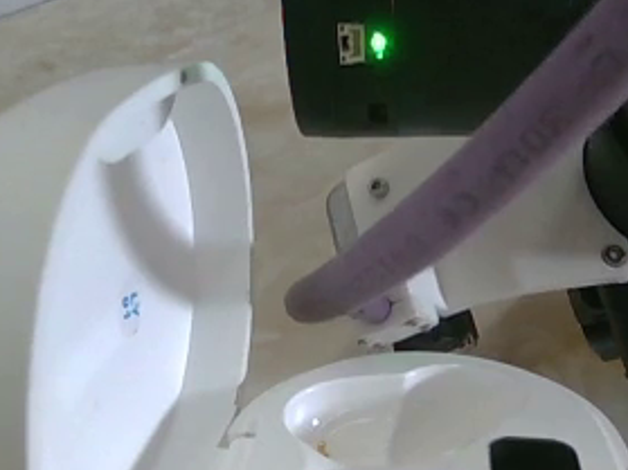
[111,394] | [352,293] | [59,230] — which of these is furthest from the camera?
[352,293]

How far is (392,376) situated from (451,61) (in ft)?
0.233

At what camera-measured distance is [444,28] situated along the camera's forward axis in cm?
14.7

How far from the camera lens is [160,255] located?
0.090 m

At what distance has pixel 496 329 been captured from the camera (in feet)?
1.053

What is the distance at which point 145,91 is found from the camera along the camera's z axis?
0.224 ft

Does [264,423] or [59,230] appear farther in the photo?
[264,423]

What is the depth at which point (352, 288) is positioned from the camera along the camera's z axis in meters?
0.107

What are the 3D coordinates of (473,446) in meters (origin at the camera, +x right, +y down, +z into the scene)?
(0.015, 0.020, 0.082)

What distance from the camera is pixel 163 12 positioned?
1.945ft

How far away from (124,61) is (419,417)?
0.467 metres

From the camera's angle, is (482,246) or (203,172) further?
(482,246)

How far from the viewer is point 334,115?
0.160m

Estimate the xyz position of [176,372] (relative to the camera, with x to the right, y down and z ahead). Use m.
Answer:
(-0.015, 0.015, 0.097)

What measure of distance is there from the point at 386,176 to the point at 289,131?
21.4cm

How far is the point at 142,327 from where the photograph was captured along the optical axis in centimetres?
8.7

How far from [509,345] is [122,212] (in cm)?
25.1

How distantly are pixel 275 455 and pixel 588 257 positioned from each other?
6.34 inches

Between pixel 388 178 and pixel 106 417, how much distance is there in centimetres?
17.5

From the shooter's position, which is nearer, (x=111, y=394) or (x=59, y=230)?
(x=59, y=230)

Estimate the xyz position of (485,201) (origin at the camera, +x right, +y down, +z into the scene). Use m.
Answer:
(0.018, -0.003, 0.090)

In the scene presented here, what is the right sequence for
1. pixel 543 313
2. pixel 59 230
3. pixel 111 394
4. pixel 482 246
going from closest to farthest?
pixel 59 230
pixel 111 394
pixel 482 246
pixel 543 313

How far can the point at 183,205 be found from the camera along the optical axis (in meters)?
0.095
